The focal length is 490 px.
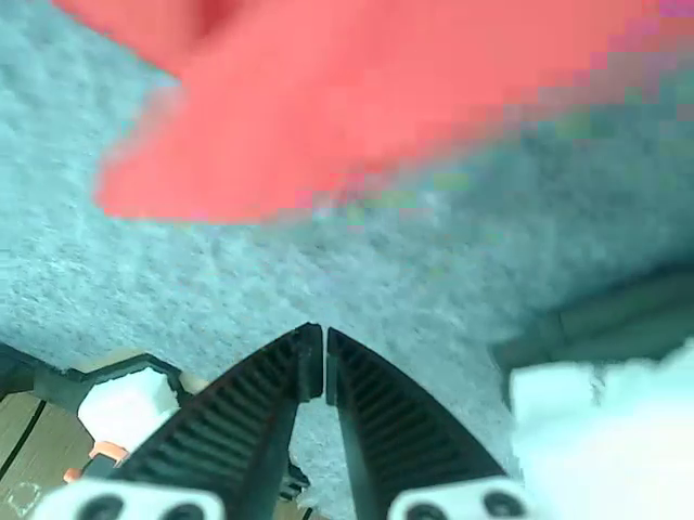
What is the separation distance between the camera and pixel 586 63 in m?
0.118

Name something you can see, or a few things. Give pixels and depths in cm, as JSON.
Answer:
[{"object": "white shirt", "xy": [607, 433], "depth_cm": 12.2}, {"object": "red shirt", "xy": [380, 98], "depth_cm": 13.3}]

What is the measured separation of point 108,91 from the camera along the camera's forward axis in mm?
148

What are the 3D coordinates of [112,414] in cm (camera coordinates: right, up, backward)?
(-12.3, -7.7, -24.7)

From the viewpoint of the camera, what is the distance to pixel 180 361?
233mm

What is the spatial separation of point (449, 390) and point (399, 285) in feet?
0.204

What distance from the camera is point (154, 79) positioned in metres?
0.143

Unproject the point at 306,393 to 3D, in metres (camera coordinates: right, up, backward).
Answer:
(-0.013, -0.032, -0.119)

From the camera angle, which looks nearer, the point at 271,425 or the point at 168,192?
the point at 271,425

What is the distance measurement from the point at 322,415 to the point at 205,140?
5.77 inches

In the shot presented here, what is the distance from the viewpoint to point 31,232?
196 mm

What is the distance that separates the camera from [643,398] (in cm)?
11.8

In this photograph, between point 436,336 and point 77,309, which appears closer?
point 436,336

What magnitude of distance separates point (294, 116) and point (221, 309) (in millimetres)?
96

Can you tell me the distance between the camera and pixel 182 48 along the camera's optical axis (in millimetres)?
135

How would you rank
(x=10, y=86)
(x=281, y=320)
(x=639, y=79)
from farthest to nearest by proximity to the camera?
(x=281, y=320) > (x=10, y=86) > (x=639, y=79)

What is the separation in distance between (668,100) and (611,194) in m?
0.028

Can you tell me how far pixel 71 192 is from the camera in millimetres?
178
